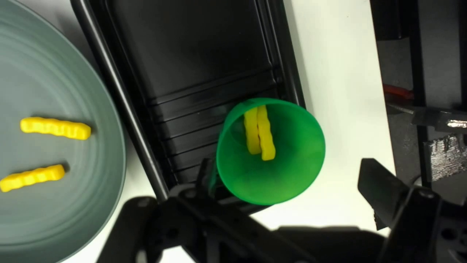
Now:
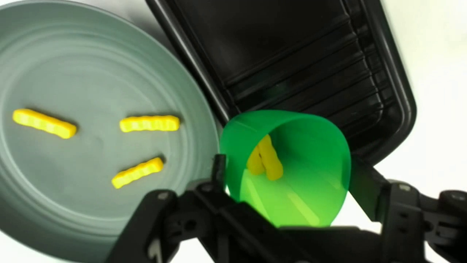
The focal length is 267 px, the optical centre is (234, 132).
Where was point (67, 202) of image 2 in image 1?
out of view
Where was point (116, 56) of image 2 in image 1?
[30, 50]
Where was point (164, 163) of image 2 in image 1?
[66, 171]
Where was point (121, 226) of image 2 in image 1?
[1, 235]
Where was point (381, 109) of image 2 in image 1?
hidden
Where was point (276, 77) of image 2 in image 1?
[198, 105]
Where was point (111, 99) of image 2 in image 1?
[16, 94]
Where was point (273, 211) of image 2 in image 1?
hidden
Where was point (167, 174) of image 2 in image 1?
[68, 183]
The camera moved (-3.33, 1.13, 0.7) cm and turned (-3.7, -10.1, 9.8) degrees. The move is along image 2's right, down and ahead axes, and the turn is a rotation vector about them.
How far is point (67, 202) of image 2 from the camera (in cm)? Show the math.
Match in image 1: out of view, so can't triangulate
Depth by eye ≈ 28.9 cm
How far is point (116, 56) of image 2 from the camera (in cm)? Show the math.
Match in image 1: (30, 50)
Lens distortion: small
With the camera's turn undone = (30, 50) rotated by (3.7, 10.1, -9.8) degrees = (83, 70)
Parallax in x = 83 − 116 = -33 px
Pixels from centre = 83 − 234 = -151 px
Depth = (focal length × move right − pixels from centre × move ahead) / parallax = (267 × (-3.33) − (-151) × 0.7) / (-33) = (-889.11 − (-105.7)) / (-33) = -783.41 / (-33) = 23.7 cm
